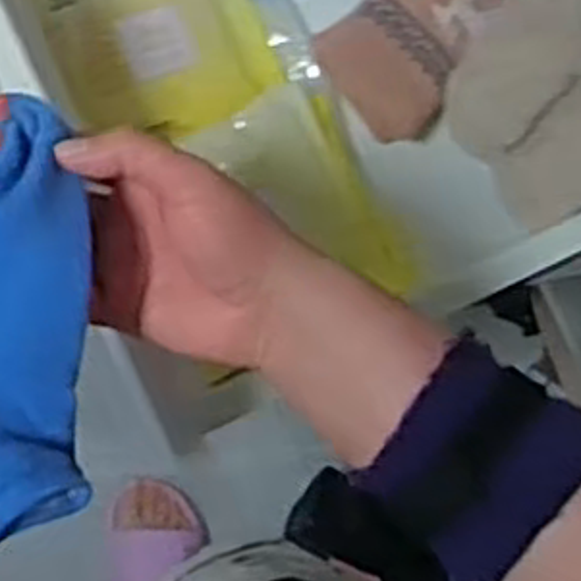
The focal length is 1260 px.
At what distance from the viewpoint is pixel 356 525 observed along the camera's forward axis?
0.525 metres

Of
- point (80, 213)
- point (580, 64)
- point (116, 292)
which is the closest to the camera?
point (80, 213)

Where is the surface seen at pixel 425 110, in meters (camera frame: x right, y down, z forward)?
(0.085, -0.113, 0.790)

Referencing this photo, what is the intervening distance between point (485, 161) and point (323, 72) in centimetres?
11.6

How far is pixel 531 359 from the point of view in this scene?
4.643 ft

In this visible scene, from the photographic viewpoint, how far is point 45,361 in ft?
1.561

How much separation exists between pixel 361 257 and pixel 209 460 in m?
0.691

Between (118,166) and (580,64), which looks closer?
(118,166)

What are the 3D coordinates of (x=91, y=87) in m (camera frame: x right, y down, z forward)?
(-0.124, -0.127, 0.778)

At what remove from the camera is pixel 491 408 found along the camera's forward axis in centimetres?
49.7

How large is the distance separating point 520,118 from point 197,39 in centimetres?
20.4

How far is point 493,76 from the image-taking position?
762 mm

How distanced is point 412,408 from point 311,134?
314 millimetres

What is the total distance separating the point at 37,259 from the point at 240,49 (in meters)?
0.346

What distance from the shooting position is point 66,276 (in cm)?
48.3

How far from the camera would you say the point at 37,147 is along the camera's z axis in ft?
1.602

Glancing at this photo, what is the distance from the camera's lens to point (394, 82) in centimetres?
79.3

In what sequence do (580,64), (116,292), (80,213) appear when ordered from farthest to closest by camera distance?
(580,64), (116,292), (80,213)

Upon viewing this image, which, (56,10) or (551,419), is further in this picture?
(56,10)

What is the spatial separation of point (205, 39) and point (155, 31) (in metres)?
0.034

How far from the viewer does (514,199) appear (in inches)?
30.85

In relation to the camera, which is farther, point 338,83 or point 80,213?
point 338,83

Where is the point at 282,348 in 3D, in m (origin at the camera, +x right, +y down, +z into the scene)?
(-0.003, 0.023, 0.508)
